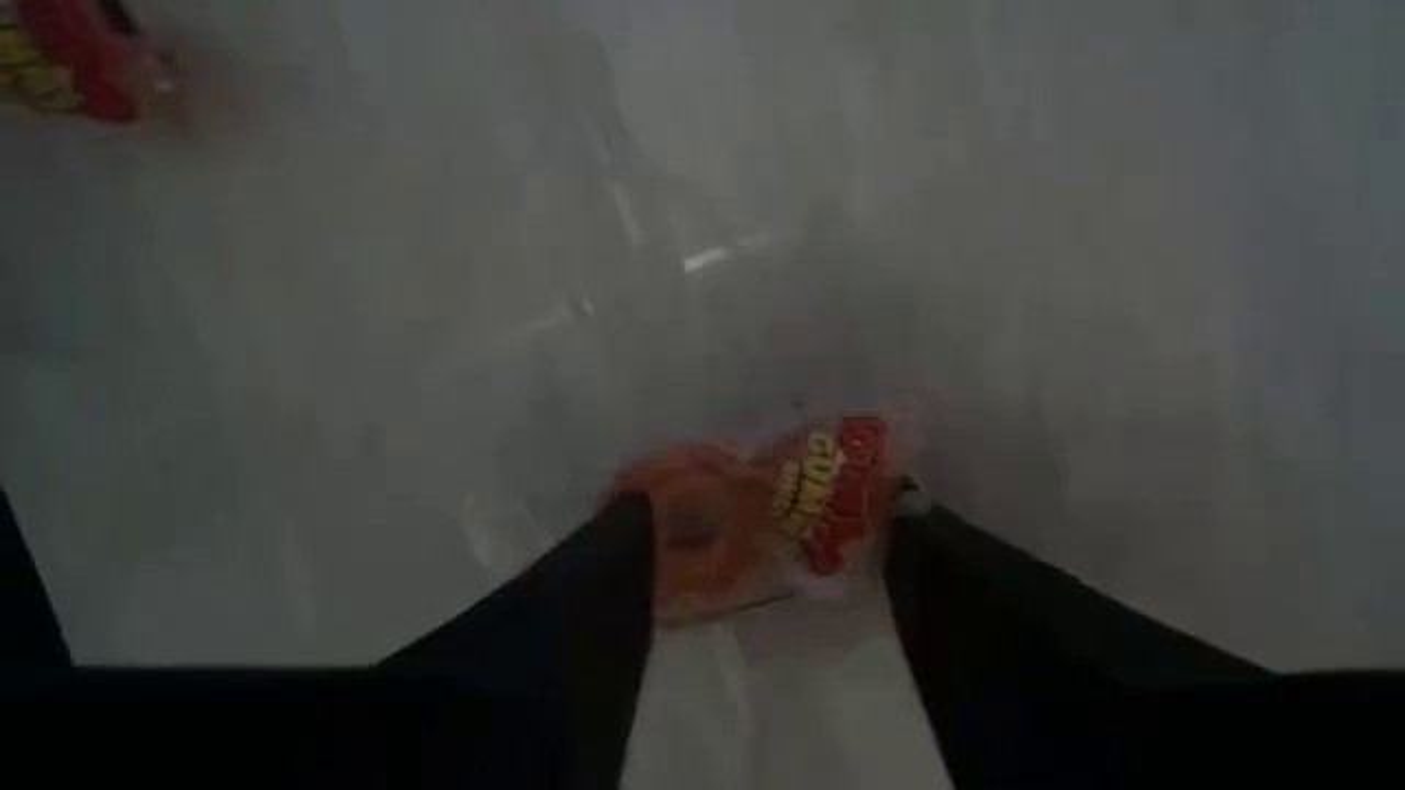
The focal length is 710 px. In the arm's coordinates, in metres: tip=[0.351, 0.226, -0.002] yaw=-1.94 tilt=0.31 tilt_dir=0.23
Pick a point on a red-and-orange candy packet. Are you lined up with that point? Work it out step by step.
Red-and-orange candy packet: pixel (767, 516)
Spot straight below the gripper: (775, 519)
Gap right in the image ≈ -0.001 m
Gap up in the image ≈ 0.004 m
Image right, in the arm's axes = (cos(yaw), sin(yaw)) = (cos(-1.94), sin(-1.94)) = (-0.361, -0.933)
Image up, in the arm's axes = (-sin(yaw), cos(yaw)) = (0.933, -0.361)
Move = gap right × image right + gap up × image up = -0.001 × (-0.361, -0.933) + 0.004 × (0.933, -0.361) = (0.004, -0.001) m
New position = tip + move = (0.351, 0.226) + (0.004, -0.001) = (0.355, 0.225) m
Length of the move = √(0.004² + (-0.001)²) = 0.004 m
Lined up (within 0.02 m)? 0.004 < 0.02, so yes
